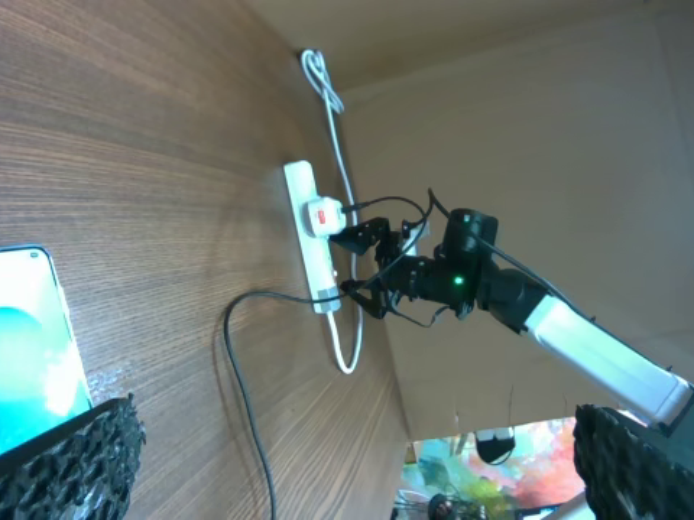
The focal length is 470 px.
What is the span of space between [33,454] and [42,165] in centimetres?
24.0

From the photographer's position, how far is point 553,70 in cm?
85.4

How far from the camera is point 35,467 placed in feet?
0.226

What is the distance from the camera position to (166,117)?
0.384 m

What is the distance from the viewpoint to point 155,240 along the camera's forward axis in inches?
13.37

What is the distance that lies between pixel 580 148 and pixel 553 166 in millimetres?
59

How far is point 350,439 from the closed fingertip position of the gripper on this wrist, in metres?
0.583

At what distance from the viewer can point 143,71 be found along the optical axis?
36.8 centimetres

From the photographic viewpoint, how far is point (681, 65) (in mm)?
802

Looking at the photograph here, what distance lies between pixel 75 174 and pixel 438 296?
428mm

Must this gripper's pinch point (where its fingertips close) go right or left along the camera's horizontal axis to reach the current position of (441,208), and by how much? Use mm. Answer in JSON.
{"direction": "right", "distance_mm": 168}

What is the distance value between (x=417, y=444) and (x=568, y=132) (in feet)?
2.348

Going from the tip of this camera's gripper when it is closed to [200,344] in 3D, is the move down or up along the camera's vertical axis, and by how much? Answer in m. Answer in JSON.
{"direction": "down", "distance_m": 0.031}

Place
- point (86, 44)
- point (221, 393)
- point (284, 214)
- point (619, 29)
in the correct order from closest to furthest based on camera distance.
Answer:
point (86, 44) → point (221, 393) → point (284, 214) → point (619, 29)

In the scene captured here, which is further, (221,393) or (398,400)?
(398,400)

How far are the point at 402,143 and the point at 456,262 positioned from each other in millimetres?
432

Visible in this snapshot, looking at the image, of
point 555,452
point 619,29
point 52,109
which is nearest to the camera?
point 52,109

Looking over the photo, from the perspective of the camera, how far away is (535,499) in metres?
2.054

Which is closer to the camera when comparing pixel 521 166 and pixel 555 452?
pixel 521 166

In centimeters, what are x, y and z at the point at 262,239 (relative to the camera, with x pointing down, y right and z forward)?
(-2.3, -9.0, 50.9)

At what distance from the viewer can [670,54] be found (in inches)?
31.65

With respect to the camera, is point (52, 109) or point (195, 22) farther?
point (195, 22)

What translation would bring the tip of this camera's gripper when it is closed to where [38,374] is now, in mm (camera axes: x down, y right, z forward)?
(21, -149, 132)

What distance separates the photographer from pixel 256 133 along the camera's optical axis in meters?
0.552

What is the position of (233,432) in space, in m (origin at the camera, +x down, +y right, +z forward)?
(0.138, -0.090, 0.378)

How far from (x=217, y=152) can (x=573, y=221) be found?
70.3 cm

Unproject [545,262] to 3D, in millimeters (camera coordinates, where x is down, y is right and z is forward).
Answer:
(4, 391, 903)
